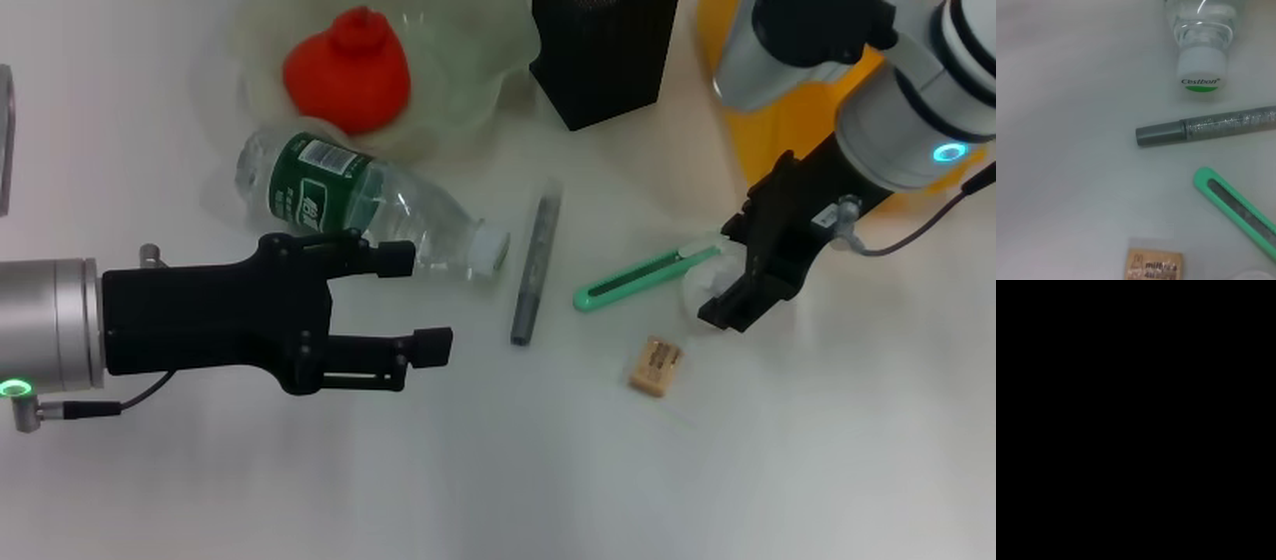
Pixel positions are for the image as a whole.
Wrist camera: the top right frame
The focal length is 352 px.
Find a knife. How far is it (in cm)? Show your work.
Location: (1256, 224)
Endpoints: (1253, 241), (1270, 221)
Apparent size = √((1270 - 1253)² + (241 - 221)²) = 26 px
Real size ≈ 1.6 cm
Depth = focal length · real size / apparent size = 352 · 1.6 / 26 = 21.7 cm
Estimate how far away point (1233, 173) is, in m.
0.232
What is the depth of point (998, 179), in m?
0.228
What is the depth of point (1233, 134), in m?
0.238
